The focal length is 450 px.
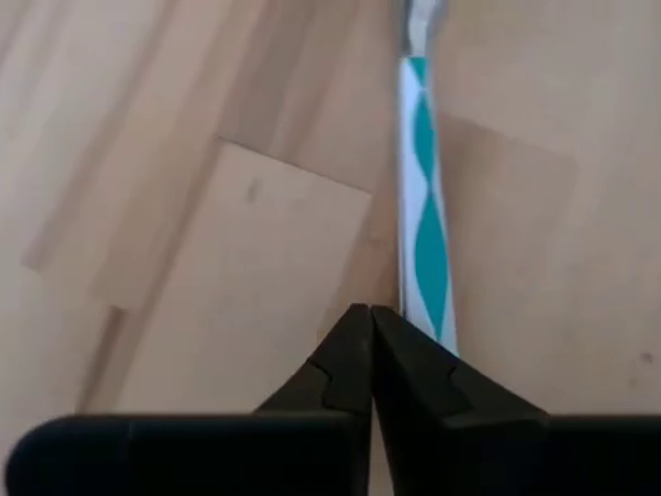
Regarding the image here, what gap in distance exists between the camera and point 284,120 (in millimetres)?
99

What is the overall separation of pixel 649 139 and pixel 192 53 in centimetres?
10.3

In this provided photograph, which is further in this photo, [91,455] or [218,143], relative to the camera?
[218,143]

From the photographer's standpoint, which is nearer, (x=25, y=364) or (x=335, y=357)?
(x=335, y=357)

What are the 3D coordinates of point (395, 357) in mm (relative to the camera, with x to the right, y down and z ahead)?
(11, 19, 78)

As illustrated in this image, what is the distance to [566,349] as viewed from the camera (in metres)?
0.095

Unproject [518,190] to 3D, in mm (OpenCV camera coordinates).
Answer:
(40, -12, 96)

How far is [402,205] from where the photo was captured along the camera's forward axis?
0.317ft

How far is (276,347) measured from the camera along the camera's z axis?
0.098 meters

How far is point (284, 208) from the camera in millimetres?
99

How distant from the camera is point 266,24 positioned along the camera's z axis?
0.101m

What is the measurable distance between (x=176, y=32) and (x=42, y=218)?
5.4cm

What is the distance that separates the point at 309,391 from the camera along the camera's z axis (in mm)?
64

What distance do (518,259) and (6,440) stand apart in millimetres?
124

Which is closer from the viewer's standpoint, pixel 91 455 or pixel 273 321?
pixel 91 455

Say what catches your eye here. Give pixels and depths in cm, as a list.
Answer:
- thin teal-and-white striped stick (424, 234): 9.5 cm

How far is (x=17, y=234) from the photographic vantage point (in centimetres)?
10.4
